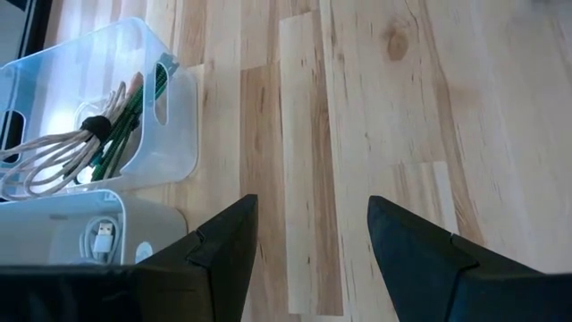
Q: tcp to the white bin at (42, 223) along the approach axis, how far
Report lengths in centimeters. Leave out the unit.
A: 17.2
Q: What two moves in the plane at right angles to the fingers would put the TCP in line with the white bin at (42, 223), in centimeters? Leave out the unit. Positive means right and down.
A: [-27.7, 11.1]
